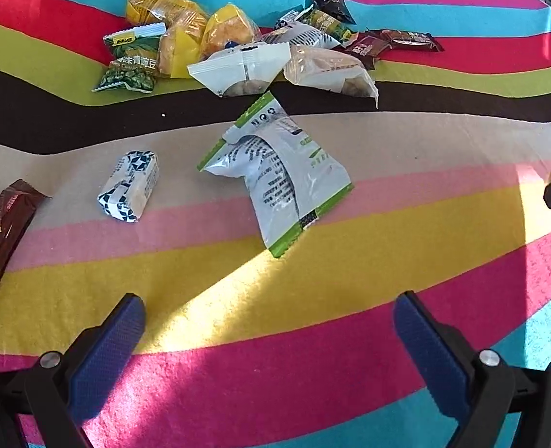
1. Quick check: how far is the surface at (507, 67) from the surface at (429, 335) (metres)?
Approximately 0.431 meters.
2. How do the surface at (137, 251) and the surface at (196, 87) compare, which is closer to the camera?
The surface at (137, 251).
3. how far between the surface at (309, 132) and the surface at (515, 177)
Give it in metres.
Approximately 0.176 meters.
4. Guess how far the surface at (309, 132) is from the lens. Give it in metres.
Approximately 0.182 meters.
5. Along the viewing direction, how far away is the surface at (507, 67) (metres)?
Approximately 0.285 meters.
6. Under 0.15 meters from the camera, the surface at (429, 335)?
Yep.
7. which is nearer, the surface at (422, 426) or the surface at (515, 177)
The surface at (422, 426).
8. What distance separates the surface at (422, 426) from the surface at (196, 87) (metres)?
Approximately 0.250 meters.
